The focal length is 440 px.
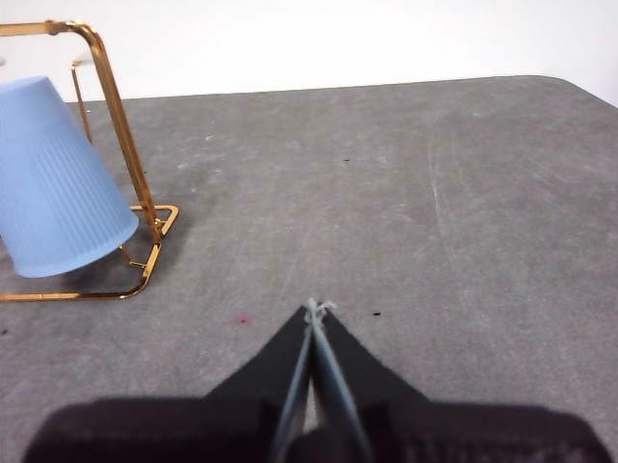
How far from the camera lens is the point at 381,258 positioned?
1.114 feet

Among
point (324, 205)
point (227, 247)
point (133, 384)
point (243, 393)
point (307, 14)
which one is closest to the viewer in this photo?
point (243, 393)

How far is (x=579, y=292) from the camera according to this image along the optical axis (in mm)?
298

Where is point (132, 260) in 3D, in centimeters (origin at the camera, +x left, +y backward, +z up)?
(14.1, -35.4, -2.3)

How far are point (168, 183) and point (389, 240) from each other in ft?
0.801

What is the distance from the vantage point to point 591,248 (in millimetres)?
338

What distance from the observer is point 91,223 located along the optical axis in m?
0.281

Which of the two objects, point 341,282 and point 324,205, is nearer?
point 341,282

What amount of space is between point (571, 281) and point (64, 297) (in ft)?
1.183

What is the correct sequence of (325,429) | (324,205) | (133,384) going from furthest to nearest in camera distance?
(324,205) > (133,384) > (325,429)

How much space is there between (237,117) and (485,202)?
37.0 centimetres

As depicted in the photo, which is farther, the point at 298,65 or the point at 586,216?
the point at 298,65

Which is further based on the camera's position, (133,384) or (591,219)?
(591,219)

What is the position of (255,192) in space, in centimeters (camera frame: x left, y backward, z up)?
(5.3, -43.9, 3.9)

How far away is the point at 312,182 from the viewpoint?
451 millimetres

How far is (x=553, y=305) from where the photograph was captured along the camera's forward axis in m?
0.290

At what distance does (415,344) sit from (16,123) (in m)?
0.261

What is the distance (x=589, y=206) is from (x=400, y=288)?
0.679 ft

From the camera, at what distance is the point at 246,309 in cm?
30.3

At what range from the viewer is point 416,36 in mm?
679

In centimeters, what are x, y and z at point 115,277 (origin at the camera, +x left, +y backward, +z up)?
(14.7, -33.8, -3.5)

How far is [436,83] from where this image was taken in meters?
0.718

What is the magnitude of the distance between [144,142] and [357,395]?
544mm
